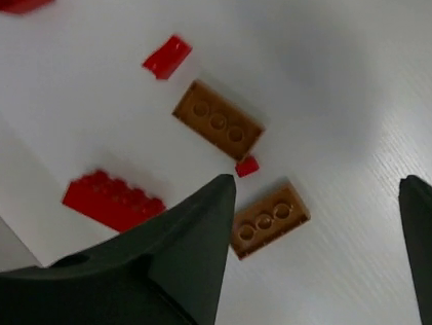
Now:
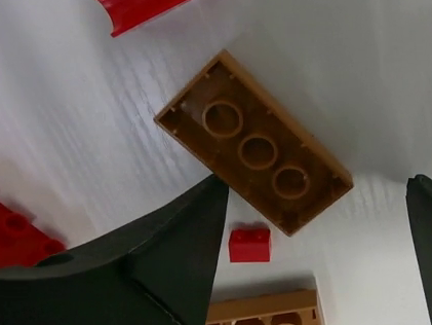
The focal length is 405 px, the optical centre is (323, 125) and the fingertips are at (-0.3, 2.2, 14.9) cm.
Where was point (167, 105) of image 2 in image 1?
[176, 106]
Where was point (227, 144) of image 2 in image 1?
[204, 121]
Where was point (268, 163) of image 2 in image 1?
[223, 127]
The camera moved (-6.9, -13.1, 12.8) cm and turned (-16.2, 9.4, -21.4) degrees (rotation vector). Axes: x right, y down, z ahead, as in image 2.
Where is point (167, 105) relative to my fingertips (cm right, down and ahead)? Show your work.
Match in image 1: (176, 106)
Lens distortion: small
With the camera's turn undone = (176, 106) rotated by (16.2, -9.4, 21.4) degrees = (125, -94)
Parallax in y = -94 - 105 = -199 px
Pixels from centre = -94 - 125 = -219 px
Depth = (focal length * move down - pixels from centre * move ahead) / parallax = (405 * (-13.1) - (-219) * 12.8) / (-199) = (-5305.5 - (-2803.2)) / (-199) = -2502.3 / (-199) = 12.6 cm
Right of the camera = (x - centre x) * depth / focal length = (167 - 323) * 12.6 / 405 = -4.9 cm
Down from the camera = (y - centre y) * depth / focal length = (105 - 125) * 12.6 / 405 = -0.6 cm
From the fingertips = (right, down, depth) - fingertips = (-4.9, -0.6, 12.6) - (-0.3, 2.2, 14.9) = (-4.6, -2.8, -2.3) cm
Between the fingers? no
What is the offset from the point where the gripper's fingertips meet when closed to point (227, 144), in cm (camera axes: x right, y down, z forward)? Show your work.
Match in image 1: (204, 121)
Lens distortion: small
With the camera's turn undone = (204, 121) rotated by (16.2, -9.4, 21.4) degrees = (153, -62)
Parallax in y = -62 - 144 = -206 px
Pixels from centre = -62 - 125 = -187 px
Depth = (focal length * move down - pixels from centre * move ahead) / parallax = (405 * (-13.1) - (-187) * 12.8) / (-206) = (-5305.5 - (-2393.6)) / (-206) = -2911.9 / (-206) = 14.1 cm
Right of the camera = (x - centre x) * depth / focal length = (227 - 323) * 14.1 / 405 = -3.3 cm
Down from the camera = (y - centre y) * depth / focal length = (144 - 125) * 14.1 / 405 = 0.7 cm
From the fingertips = (right, down, depth) - fingertips = (-3.3, 0.7, 14.1) - (-0.3, 2.2, 14.9) = (-3.0, -1.5, -0.8) cm
Between the fingers? maybe
